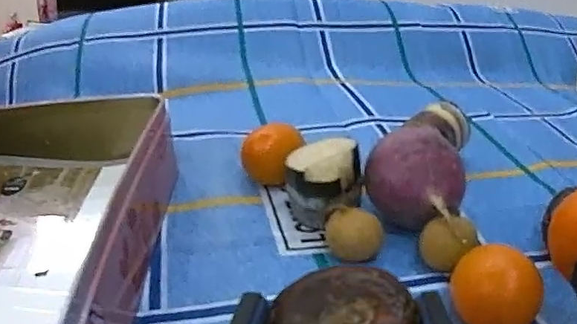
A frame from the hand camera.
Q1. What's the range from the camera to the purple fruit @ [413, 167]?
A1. about 20.8 cm

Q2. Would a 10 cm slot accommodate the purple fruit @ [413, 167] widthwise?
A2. yes

